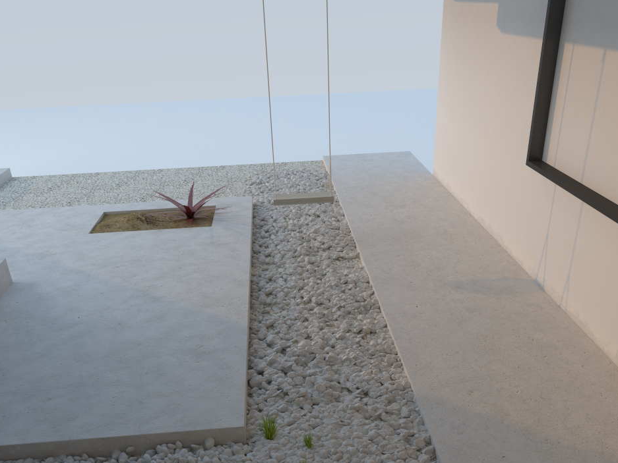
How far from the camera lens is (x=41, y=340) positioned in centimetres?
329

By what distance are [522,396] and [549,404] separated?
0.13 meters

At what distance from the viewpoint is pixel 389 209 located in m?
5.32

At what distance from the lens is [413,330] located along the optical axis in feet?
11.0

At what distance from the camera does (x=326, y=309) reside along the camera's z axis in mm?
3728

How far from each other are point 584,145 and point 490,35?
170 centimetres

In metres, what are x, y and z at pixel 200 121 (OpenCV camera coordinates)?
(-2.41, -2.44, 13.33)

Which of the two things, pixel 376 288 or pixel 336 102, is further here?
pixel 336 102

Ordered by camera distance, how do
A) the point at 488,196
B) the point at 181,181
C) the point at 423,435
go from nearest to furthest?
the point at 423,435
the point at 488,196
the point at 181,181

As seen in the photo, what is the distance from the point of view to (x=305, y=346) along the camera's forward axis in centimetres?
325

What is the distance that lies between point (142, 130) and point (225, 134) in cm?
198

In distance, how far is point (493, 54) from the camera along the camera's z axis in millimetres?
4512

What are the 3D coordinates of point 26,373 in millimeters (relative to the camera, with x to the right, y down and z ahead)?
(-1474, 740, 2973)

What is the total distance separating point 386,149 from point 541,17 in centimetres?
661

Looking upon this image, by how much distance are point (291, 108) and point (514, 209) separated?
10.8m

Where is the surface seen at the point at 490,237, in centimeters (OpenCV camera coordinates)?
(144, 5, 463)

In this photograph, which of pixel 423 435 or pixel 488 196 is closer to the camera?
pixel 423 435

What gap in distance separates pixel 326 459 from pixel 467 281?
75.3 inches

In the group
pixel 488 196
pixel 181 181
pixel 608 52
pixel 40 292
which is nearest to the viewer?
pixel 608 52

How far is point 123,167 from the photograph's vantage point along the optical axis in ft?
32.2

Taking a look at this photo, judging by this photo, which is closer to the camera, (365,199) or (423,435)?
(423,435)

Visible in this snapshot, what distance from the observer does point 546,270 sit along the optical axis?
3721mm

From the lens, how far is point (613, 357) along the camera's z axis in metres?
2.98
